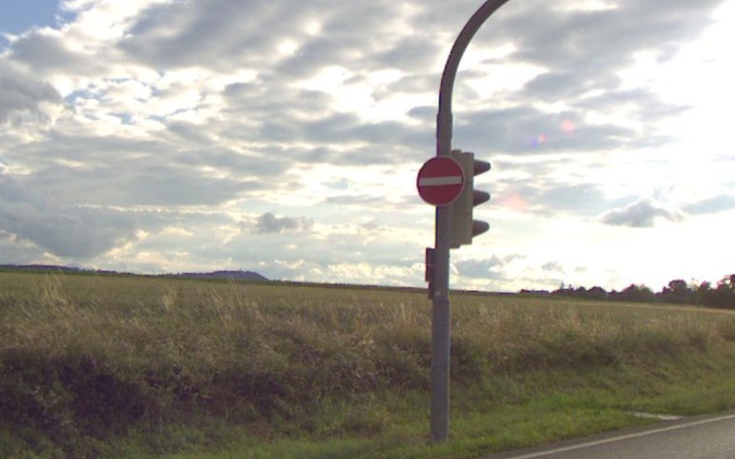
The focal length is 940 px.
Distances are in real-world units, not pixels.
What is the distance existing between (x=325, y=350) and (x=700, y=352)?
14956 mm

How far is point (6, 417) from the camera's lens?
399 inches

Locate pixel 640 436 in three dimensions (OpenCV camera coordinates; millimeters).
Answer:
(3133, 2367, 11824)

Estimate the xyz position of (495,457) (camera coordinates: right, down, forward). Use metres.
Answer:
(1.26, 2.23, 9.84)

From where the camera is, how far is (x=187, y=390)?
1244 cm

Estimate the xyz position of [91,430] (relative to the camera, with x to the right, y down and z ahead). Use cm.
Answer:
(-329, 232, 1082)

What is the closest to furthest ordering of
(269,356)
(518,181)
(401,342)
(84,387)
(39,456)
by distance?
(39,456) → (84,387) → (518,181) → (269,356) → (401,342)

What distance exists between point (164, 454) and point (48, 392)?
62.1 inches

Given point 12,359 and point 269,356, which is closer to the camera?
point 12,359

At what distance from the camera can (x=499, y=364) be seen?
18.9m

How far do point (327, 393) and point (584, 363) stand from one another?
881 centimetres

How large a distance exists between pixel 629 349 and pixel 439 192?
43.0 feet

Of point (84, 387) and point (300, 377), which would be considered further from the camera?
point (300, 377)

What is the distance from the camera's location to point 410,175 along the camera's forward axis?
1206cm

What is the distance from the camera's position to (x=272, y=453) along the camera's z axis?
31.2ft

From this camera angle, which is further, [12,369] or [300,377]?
[300,377]

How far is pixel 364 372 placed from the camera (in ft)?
51.2

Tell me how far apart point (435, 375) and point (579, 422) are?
4.72 metres

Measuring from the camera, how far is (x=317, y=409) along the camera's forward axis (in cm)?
1401

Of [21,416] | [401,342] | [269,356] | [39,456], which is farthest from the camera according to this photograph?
[401,342]

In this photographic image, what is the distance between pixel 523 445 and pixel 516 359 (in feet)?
28.5

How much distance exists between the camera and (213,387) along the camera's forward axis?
12702 millimetres

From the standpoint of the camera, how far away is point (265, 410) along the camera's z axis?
1331 centimetres
